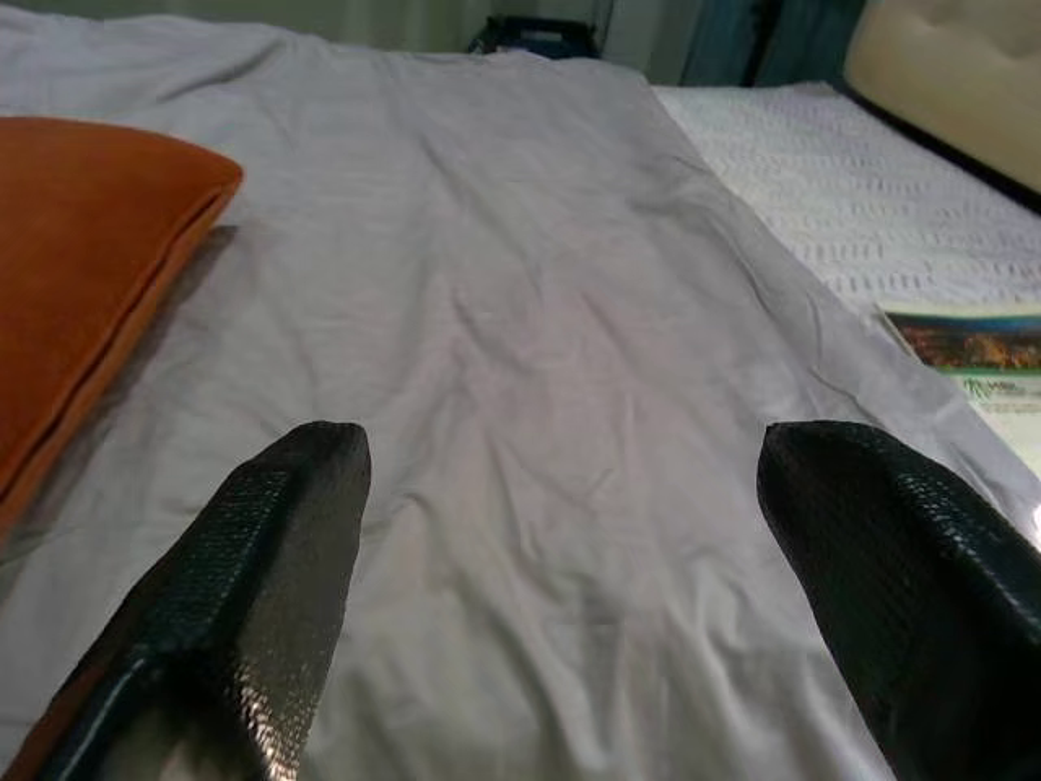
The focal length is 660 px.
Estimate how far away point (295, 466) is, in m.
0.080
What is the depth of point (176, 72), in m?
0.839
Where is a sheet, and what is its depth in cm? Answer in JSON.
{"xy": [539, 327], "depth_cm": 54.5}
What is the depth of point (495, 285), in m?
0.587
